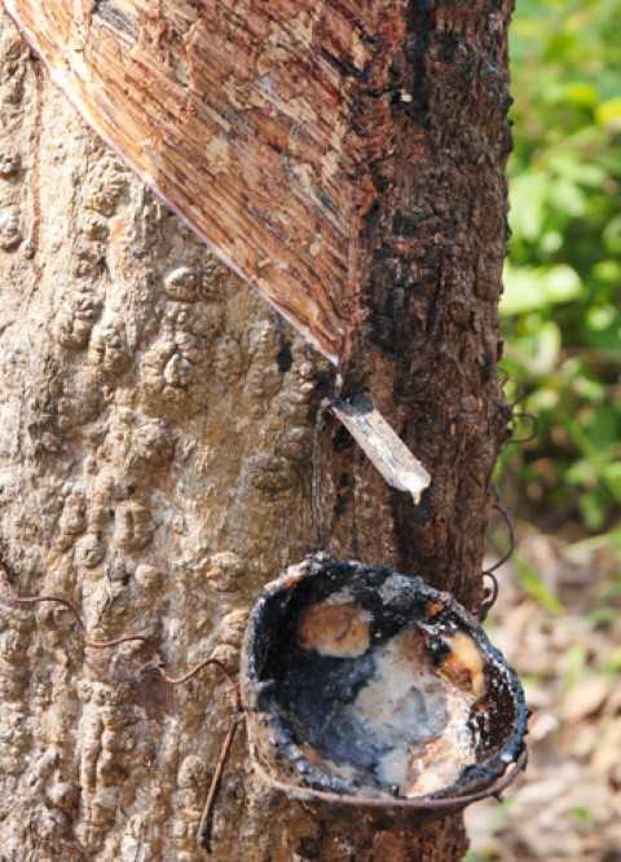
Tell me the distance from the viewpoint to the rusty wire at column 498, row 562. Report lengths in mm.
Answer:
The rusty wire at column 498, row 562 sits about 775 millimeters away.
